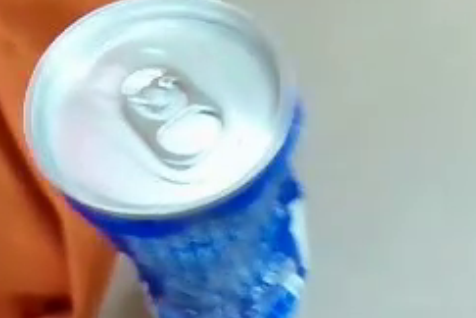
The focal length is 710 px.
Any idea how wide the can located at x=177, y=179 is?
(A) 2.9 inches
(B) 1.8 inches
(B) 1.8 inches
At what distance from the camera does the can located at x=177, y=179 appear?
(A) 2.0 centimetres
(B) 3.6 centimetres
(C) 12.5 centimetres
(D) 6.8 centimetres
(C) 12.5 centimetres
